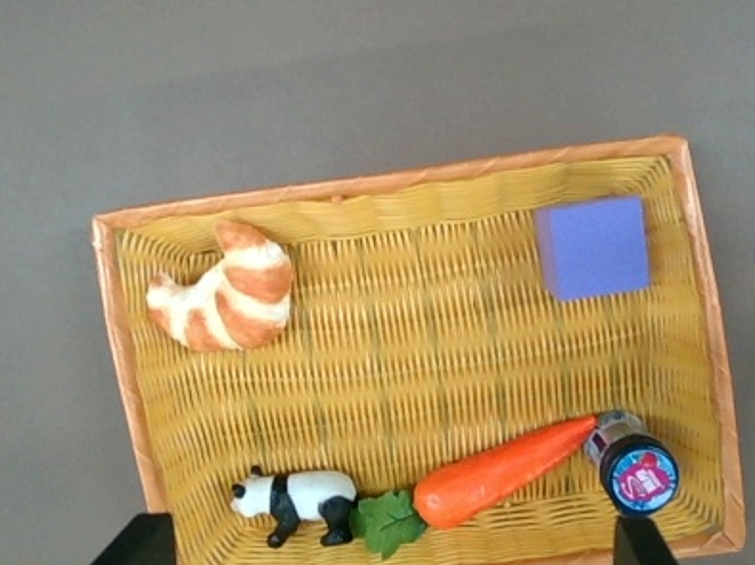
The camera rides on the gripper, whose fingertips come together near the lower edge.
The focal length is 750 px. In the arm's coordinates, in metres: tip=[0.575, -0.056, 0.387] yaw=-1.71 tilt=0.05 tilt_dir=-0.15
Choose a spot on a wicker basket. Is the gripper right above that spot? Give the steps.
Wicker basket: pixel (424, 349)
Going straight down, the gripper lands at: (428, 343)
Offset right in the picture ~ -0.003 m
Offset up in the picture ~ -0.005 m
Picture right, in the arm's axes = (cos(yaw), sin(yaw)) = (cos(-1.71), sin(-1.71)) = (-0.139, -0.990)
Picture up, in the arm's axes = (-sin(yaw), cos(yaw)) = (0.990, -0.139)
Move = offset right * picture right + offset up * picture up = -0.003 * (-0.139, -0.990) + (-0.005) * (0.990, -0.139) = (-0.005, 0.004) m
Target = tip + move = (0.575, -0.056) + (-0.005, 0.004) = (0.570, -0.052) m
Length of the move = sqrt((-0.005)**2 + 0.004**2) = 0.006 m
Lined up (within 0.02 m)? 0.006 < 0.02, so yes
